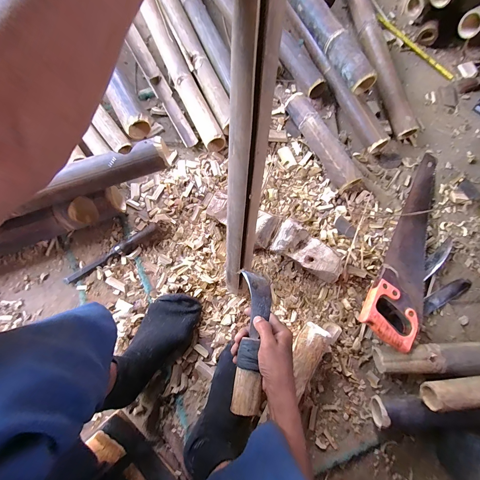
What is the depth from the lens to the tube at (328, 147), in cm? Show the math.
Edge pixels: (291, 95), (352, 185)
Real size parallel to the image plane ≈ 27.7 cm
Size in the image = √((352 − 291)² + (185 − 95)²) = 109 px
Focal length ≈ 250 px
Depth = focal length × real size ÷ size in the image = 250 × 27.7 ÷ 109 = 63.5 cm
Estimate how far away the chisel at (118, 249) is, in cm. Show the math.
Edge pixels: (68, 284), (159, 226)
Real size parallel to the image plane ≈ 25.3 cm
Size in the image = √((159 − 68)² + (284 − 226)²) = 108 px
Depth = focal length × real size ÷ size in the image = 250 × 25.3 ÷ 108 = 58.6 cm
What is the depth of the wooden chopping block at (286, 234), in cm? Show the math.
Edge pixels: (208, 203), (342, 267)
Real size parallel to the image plane ≈ 34.4 cm
Size in the image = √((342 − 208)² + (267 − 203)²) = 148 px
Depth = focal length × real size ÷ size in the image = 250 × 34.4 ÷ 148 = 58.1 cm
